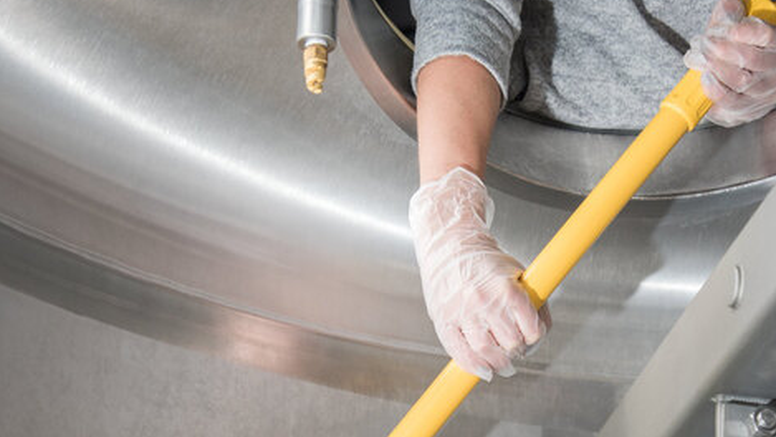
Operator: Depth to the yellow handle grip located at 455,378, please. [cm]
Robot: 133 centimeters
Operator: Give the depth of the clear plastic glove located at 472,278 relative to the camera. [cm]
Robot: 129 centimeters
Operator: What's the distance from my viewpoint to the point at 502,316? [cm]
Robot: 126 centimeters
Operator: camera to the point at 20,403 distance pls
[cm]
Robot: 141 centimeters
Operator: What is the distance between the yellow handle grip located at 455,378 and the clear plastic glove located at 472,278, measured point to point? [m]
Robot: 0.08 meters
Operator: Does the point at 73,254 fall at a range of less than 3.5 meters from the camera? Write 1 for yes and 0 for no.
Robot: 1
